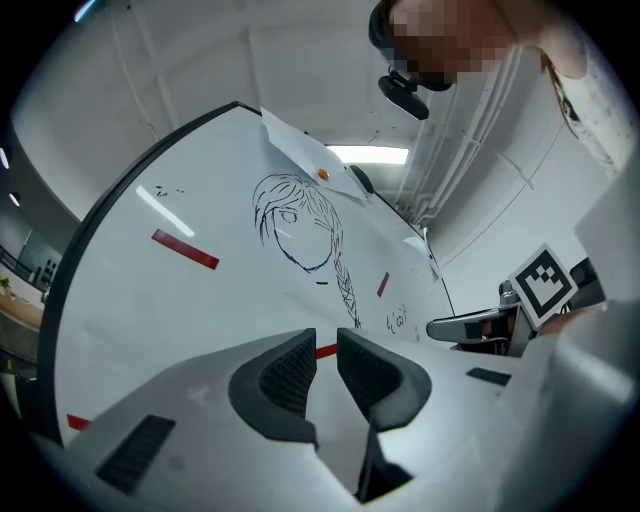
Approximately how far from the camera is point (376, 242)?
338 mm

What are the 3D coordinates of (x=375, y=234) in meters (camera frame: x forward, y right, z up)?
(0.357, 0.130, 0.052)

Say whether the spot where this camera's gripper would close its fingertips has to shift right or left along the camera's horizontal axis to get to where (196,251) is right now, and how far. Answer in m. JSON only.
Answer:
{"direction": "left", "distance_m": 0.115}

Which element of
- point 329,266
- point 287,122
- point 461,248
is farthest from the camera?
point 461,248

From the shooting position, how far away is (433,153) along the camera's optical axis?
1716 mm

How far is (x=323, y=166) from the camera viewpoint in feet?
1.130

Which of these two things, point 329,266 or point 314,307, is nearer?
point 314,307

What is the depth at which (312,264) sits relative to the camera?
0.610 feet

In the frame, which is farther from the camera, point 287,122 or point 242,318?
point 287,122

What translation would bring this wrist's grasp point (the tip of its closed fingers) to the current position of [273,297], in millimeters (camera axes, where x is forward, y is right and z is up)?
(26, -54, 14)

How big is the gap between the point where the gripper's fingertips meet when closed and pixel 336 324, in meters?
0.063

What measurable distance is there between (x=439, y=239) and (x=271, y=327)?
11.561 feet

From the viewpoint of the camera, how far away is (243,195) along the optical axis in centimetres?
16.4

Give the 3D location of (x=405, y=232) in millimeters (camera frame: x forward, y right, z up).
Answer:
(587, 350, 98)

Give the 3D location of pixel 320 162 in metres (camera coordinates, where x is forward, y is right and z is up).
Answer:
(0.342, -0.005, 0.234)

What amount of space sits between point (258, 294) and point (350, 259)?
15.7 cm

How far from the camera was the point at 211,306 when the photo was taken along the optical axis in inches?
3.87

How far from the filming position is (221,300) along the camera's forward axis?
105mm

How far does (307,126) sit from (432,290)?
2408 mm

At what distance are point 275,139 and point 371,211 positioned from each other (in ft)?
1.026

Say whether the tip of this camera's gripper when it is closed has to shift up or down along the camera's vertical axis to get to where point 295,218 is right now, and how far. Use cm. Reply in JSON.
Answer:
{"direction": "up", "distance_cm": 10.5}

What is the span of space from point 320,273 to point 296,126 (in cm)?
244.3

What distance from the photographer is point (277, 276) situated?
0.486 ft

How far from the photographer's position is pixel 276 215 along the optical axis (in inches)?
7.25

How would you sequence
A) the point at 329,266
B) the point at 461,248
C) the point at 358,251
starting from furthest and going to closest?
the point at 461,248
the point at 358,251
the point at 329,266

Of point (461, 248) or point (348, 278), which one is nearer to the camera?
point (348, 278)
